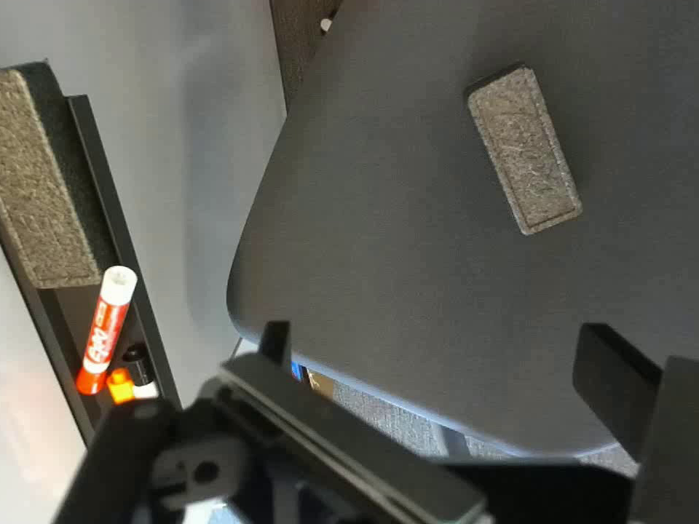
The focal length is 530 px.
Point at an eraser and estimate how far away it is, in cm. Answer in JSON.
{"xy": [525, 149], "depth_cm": 43.3}
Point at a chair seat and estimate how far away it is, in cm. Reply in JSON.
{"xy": [391, 217], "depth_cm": 48.3}
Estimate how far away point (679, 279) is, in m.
0.466
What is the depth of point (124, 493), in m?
0.079
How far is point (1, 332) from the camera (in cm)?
34.8
